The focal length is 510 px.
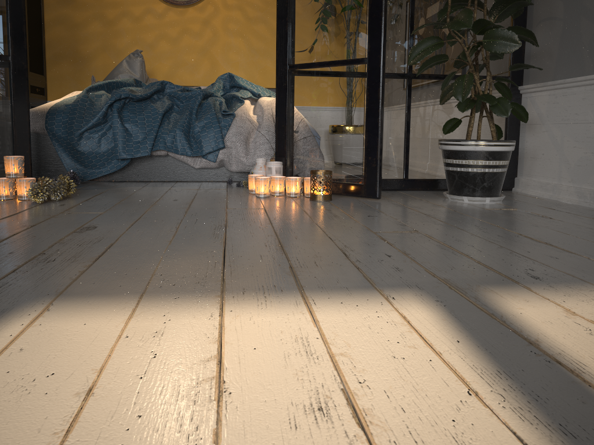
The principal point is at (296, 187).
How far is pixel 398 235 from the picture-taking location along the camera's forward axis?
1.62 metres

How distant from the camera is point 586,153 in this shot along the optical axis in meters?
2.39

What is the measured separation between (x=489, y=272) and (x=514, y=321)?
12.6 inches

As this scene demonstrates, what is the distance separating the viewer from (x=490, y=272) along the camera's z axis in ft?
3.91

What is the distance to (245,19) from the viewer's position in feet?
17.2

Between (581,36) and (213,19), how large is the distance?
12.1 ft

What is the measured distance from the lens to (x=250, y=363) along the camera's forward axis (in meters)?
0.71

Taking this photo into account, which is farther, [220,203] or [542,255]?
[220,203]

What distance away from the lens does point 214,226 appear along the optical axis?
1725 millimetres

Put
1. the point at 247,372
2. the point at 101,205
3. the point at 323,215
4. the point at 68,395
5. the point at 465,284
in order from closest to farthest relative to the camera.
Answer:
1. the point at 68,395
2. the point at 247,372
3. the point at 465,284
4. the point at 323,215
5. the point at 101,205

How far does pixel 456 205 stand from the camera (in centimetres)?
232

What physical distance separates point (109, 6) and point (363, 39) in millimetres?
3594

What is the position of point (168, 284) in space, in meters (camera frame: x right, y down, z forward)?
(-0.27, 0.20, 1.07)

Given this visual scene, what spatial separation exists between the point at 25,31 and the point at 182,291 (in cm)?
212

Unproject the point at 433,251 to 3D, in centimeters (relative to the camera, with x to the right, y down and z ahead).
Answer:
(37, 17, 141)

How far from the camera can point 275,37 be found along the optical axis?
5.31 metres

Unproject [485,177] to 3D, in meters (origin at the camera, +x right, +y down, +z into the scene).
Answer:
(0.88, -0.05, 2.39)

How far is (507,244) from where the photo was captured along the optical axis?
4.95 ft

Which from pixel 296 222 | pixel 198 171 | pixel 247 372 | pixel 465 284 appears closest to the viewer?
pixel 247 372

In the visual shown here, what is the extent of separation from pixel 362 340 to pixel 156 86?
2.82 meters

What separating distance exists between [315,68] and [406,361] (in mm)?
2064

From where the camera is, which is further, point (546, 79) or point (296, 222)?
point (546, 79)

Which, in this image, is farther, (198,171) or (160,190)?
(198,171)
